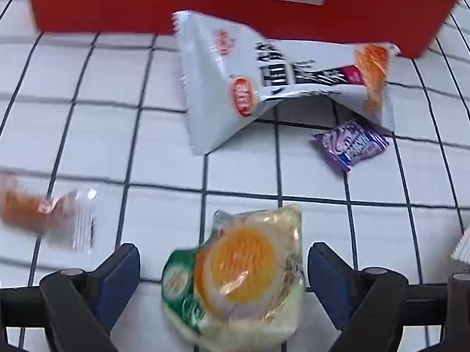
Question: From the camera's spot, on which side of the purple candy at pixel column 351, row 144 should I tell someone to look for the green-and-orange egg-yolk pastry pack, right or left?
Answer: left

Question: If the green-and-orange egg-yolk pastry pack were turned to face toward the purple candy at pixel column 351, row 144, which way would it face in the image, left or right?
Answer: right

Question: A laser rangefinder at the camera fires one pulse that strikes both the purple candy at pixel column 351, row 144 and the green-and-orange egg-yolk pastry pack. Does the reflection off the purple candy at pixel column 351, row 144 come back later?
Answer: yes

